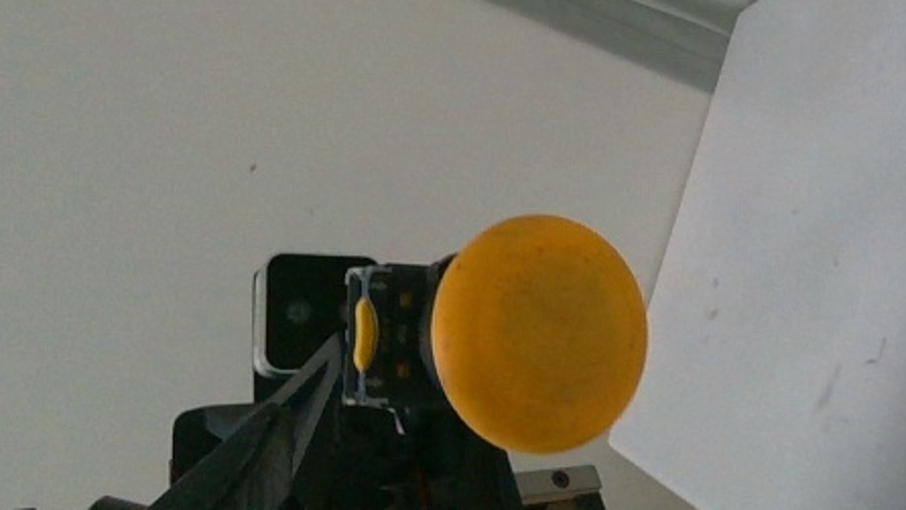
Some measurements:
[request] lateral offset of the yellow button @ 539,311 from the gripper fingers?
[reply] 0.6 centimeters to the left
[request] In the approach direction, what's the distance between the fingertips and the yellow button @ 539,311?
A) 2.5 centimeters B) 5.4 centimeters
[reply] A)
